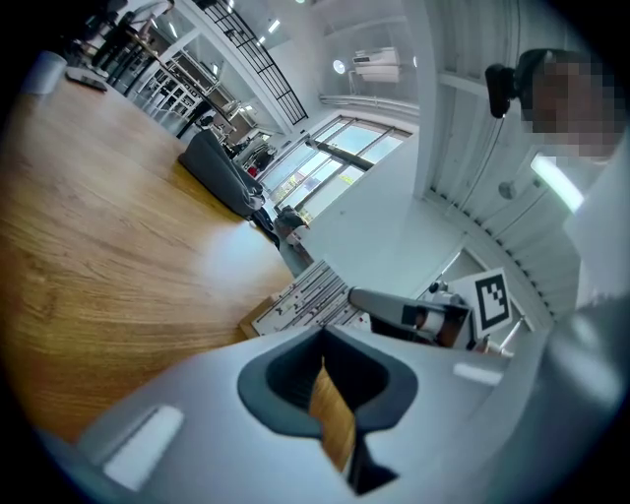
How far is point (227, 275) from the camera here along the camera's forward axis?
22.1cm

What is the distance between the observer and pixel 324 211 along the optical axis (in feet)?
9.755

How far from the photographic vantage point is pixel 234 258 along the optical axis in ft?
0.885

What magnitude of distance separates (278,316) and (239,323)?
53mm

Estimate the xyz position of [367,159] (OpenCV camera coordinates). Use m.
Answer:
(1.265, -2.316, 3.285)

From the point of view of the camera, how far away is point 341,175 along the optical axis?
3.525 meters

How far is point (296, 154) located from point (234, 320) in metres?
5.305

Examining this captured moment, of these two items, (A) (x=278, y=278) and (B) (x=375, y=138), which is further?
(B) (x=375, y=138)

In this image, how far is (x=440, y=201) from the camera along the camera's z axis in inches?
81.62

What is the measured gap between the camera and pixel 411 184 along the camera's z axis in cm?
237.0

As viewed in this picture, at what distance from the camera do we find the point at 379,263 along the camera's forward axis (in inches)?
89.71

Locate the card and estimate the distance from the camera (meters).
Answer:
[307,294], 0.178 meters

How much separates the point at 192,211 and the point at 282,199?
13.662ft

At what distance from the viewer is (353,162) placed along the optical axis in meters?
3.389

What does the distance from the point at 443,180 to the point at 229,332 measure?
2.913m

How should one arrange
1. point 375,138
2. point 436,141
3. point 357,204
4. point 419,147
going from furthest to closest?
1. point 375,138
2. point 357,204
3. point 419,147
4. point 436,141

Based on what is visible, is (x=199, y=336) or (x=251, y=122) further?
(x=251, y=122)

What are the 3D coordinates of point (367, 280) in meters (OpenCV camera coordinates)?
(0.804, 0.452, 2.282)
